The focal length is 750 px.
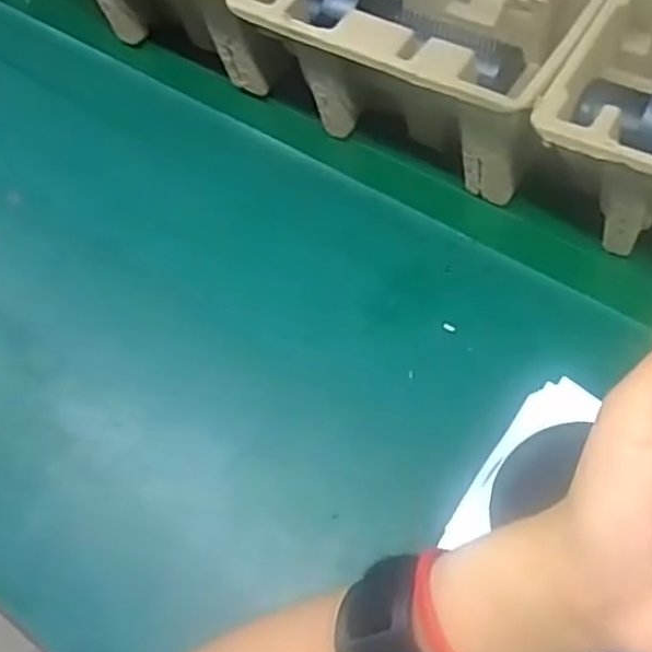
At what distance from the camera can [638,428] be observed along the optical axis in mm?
204

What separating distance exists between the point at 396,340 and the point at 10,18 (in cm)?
47.5

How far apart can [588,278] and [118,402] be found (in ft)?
1.012

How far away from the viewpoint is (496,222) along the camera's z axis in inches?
20.26

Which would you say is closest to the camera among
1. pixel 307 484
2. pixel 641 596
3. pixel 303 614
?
pixel 641 596

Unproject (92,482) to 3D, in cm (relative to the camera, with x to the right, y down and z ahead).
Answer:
(-13.6, 9.3, 46.3)

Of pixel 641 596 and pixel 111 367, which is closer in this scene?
pixel 641 596

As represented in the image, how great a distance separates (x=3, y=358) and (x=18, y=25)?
332mm

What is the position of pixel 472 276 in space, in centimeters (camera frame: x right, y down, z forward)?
(9.9, -3.3, 49.1)

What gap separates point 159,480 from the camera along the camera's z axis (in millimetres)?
455

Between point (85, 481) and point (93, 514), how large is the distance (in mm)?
21

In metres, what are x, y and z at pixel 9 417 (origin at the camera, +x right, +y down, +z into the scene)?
(-0.195, 0.057, 0.493)

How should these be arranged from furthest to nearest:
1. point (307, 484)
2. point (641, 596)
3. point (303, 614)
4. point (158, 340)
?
point (158, 340)
point (307, 484)
point (303, 614)
point (641, 596)

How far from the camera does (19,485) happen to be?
46.8 cm

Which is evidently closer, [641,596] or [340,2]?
[641,596]

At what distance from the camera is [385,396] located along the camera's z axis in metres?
0.454

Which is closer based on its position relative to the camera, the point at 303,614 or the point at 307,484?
the point at 303,614

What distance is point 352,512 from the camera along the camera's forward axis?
42.5 centimetres

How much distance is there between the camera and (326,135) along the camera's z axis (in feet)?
1.906

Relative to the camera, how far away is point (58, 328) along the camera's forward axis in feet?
1.658

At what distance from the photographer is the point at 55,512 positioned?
0.457 metres

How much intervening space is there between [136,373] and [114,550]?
0.349 feet

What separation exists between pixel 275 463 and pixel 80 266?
0.197m
